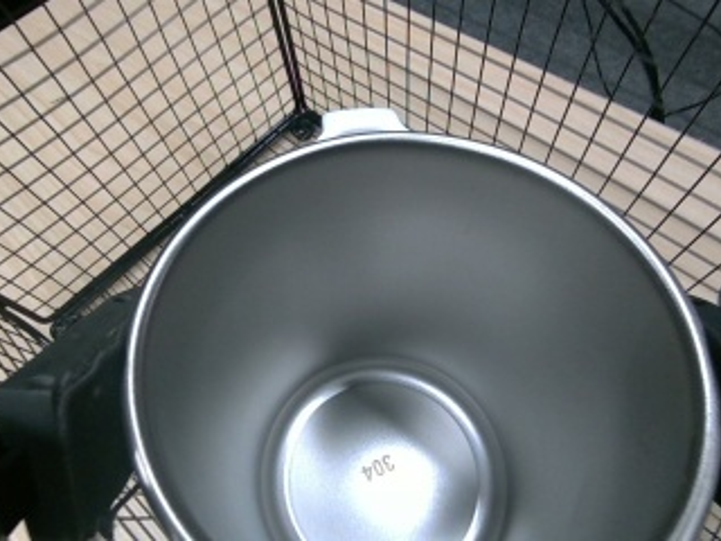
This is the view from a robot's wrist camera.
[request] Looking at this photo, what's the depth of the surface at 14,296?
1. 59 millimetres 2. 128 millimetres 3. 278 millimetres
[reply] 3. 278 millimetres
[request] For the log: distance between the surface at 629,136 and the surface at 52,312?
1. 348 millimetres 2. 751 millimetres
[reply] 1. 348 millimetres
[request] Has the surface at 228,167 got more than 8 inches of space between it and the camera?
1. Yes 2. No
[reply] 1. Yes
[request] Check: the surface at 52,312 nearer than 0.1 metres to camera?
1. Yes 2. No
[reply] 2. No
